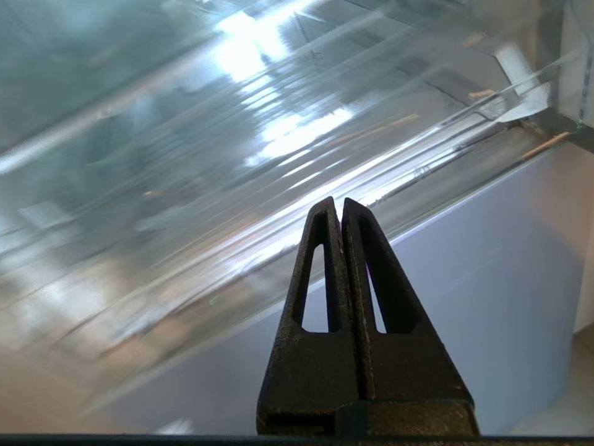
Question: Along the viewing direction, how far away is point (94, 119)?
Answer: 33.6 cm

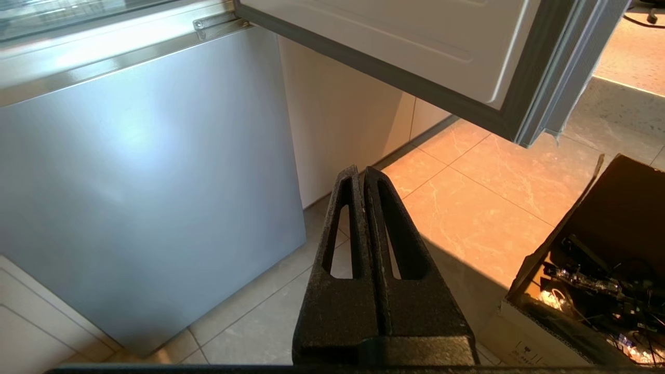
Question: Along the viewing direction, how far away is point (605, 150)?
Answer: 149.7 cm

